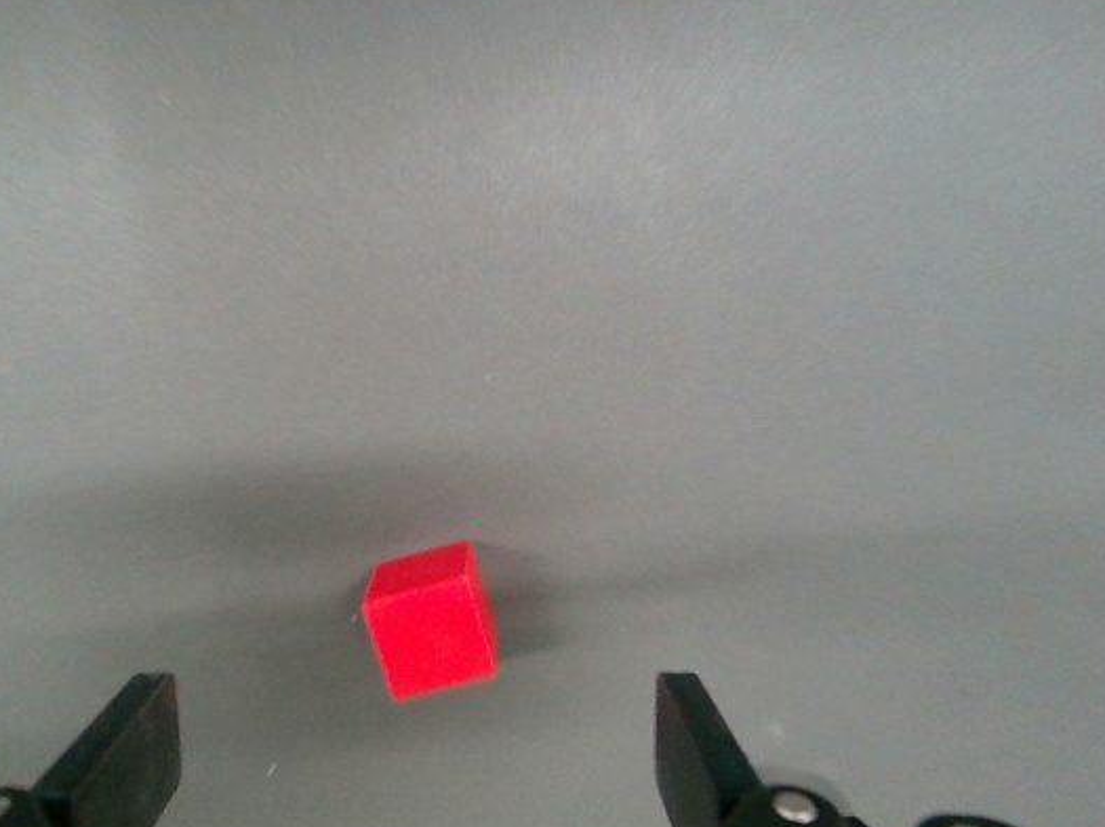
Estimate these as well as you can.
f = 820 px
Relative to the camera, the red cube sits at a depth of 0.249 m.
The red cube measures 0.037 m across.
